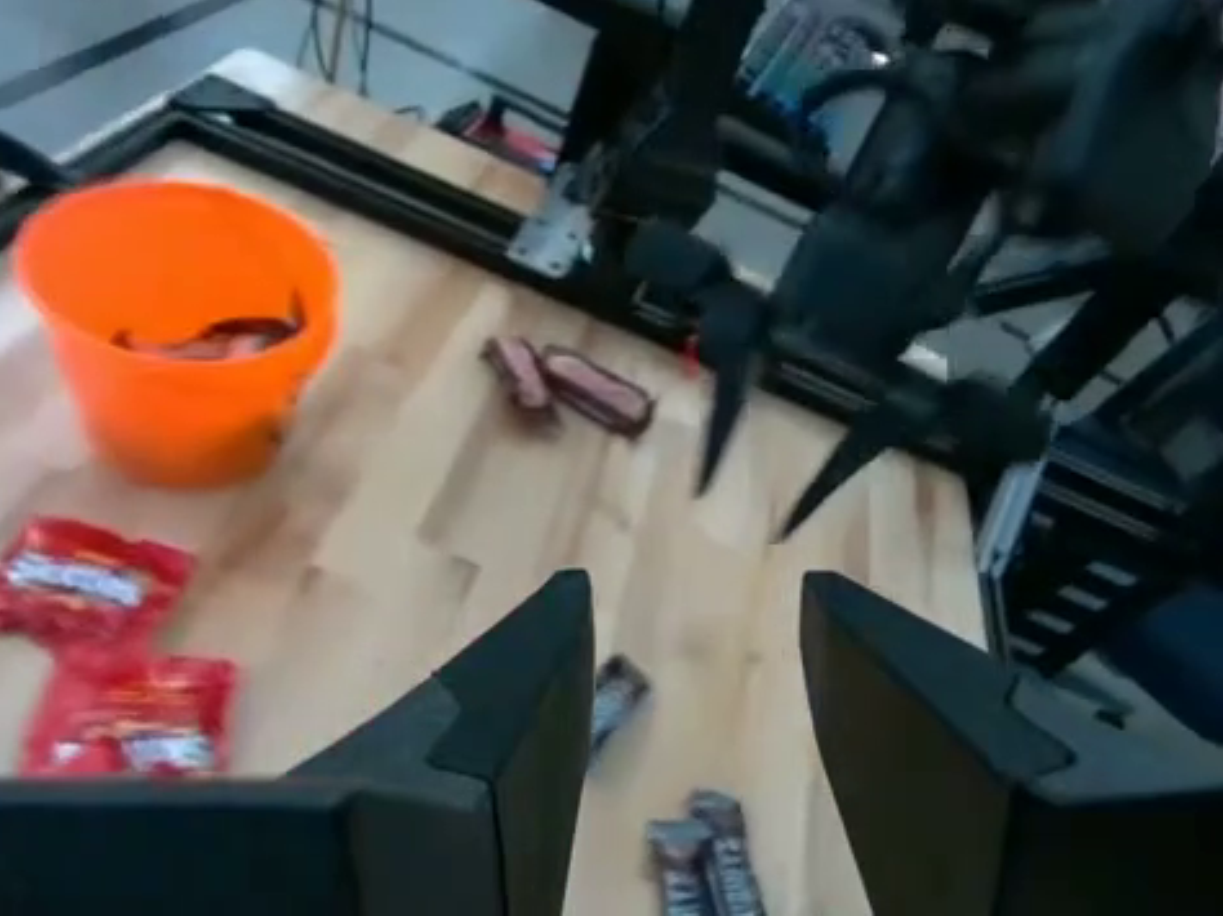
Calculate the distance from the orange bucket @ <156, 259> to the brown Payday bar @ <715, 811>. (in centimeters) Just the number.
44
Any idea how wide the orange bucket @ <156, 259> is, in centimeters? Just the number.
14
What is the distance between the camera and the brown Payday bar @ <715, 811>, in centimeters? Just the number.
44
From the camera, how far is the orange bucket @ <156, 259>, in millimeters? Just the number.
473
